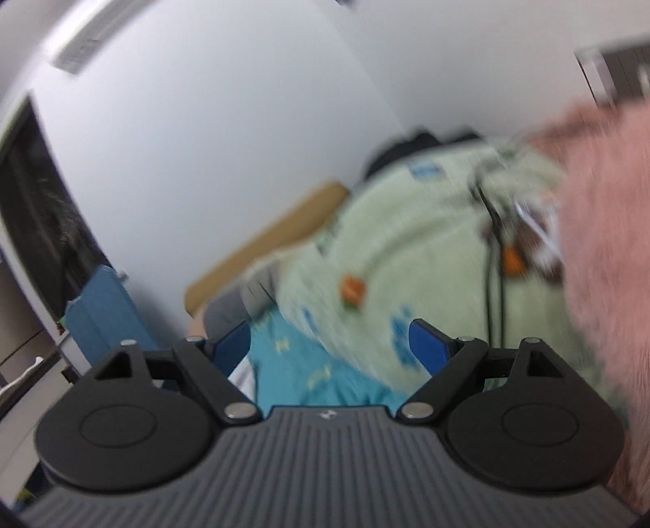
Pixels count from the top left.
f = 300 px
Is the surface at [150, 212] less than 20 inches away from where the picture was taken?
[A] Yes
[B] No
B
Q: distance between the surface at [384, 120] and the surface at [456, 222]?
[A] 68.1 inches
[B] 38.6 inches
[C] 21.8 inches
B
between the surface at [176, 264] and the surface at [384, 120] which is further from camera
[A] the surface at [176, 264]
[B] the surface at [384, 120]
A
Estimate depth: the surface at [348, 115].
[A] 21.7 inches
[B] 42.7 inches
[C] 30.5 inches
B
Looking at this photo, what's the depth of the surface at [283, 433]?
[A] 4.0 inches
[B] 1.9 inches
B
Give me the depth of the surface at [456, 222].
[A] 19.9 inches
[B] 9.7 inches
B
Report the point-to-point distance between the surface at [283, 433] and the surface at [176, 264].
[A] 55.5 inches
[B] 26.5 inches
A
